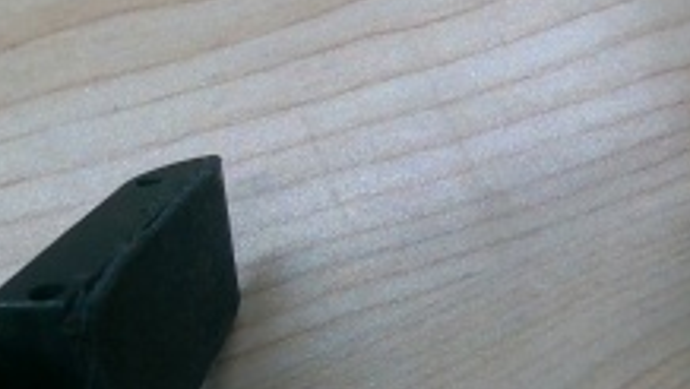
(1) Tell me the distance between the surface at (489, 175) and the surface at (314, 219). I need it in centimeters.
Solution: I get 2.8 cm.
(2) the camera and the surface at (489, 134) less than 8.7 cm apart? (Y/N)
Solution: N.
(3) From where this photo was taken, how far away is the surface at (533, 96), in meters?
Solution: Approximately 0.113 m.
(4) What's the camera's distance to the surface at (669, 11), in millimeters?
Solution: That's 117 mm.
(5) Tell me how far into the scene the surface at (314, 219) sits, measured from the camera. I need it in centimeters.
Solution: Roughly 10.9 cm from the viewpoint.
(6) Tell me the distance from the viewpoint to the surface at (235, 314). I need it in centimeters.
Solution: Around 10.1 cm.
